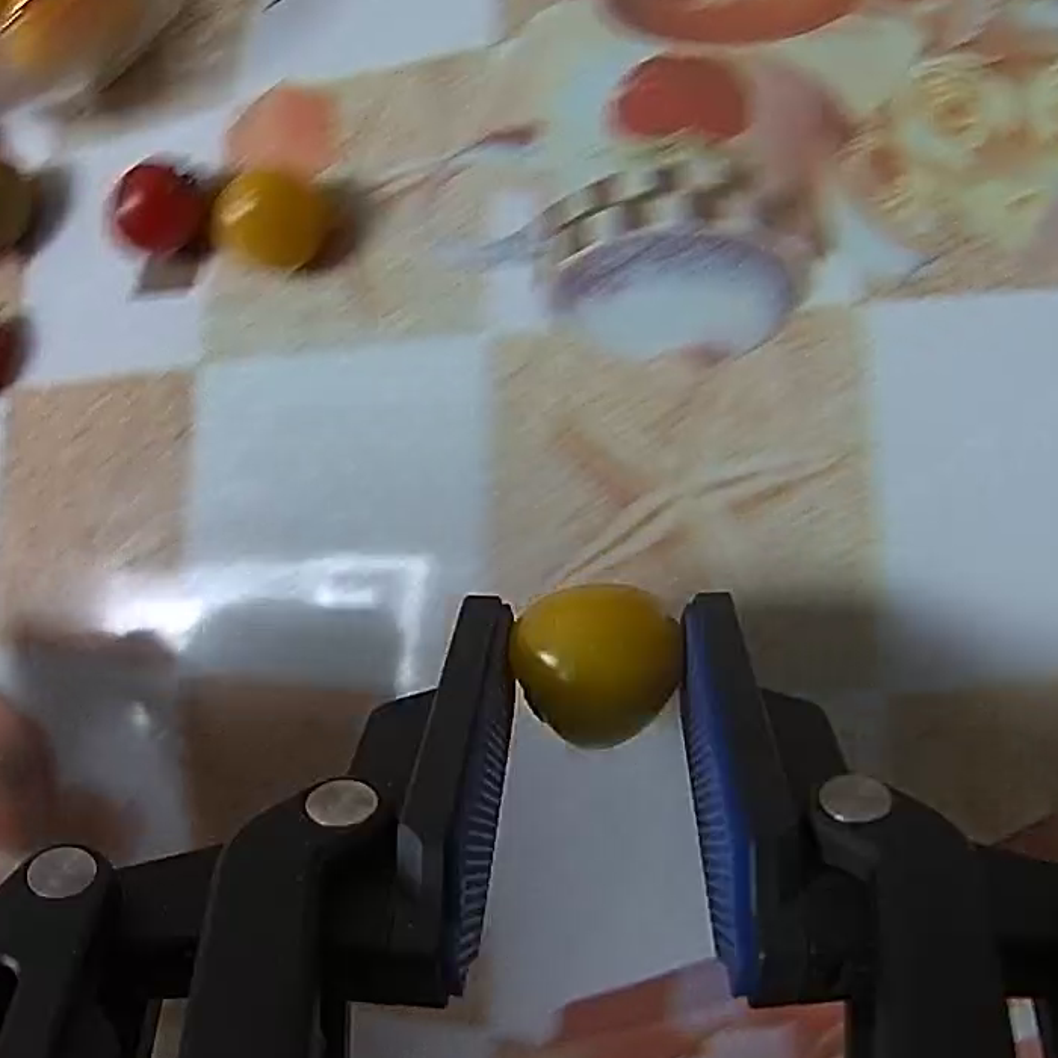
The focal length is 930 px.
If the small yellow fruit at (593, 653) were nudged slightly to the left from the camera's view, would the small yellow fruit at (593, 653) and the golden yellow fruit at (265, 216) end up further apart or closer together?
(1) further apart
(2) closer together
Answer: 2
Moving at the same steady speed straight from the camera, which could the gripper reach first, the golden yellow fruit at (265, 216) or the small yellow fruit at (593, 653)?
(1) the golden yellow fruit
(2) the small yellow fruit
Answer: 2
